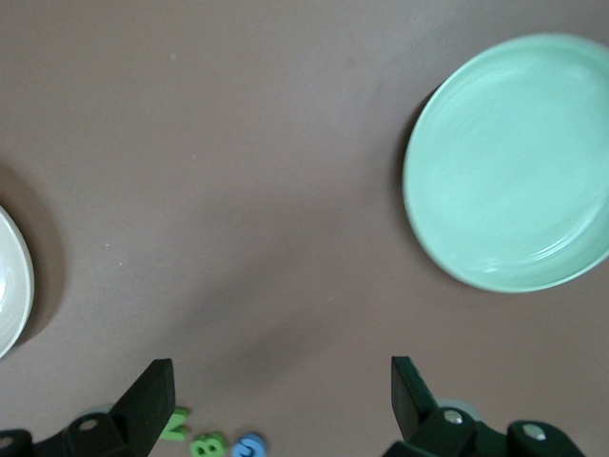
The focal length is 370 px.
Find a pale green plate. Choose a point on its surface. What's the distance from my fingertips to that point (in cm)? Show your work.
Where the fingertips would meet: pixel (282, 364), depth ~ 16.4 cm
Pale green plate: pixel (506, 167), depth ~ 30.7 cm
Forward = object depth - fingertip depth = 30.7 - 16.4 = 14.3 cm
Right of the fingertips ~ 17.9 cm
Down from the fingertips ~ -11.3 cm
Total distance = sqrt(forward**2 + right**2 + down**2) = sqrt(14.3**2 + 17.9**2 + (-11.3)**2) = 25.5 cm
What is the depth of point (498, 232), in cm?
31.6
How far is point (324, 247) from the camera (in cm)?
32.3
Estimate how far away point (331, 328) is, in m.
0.339
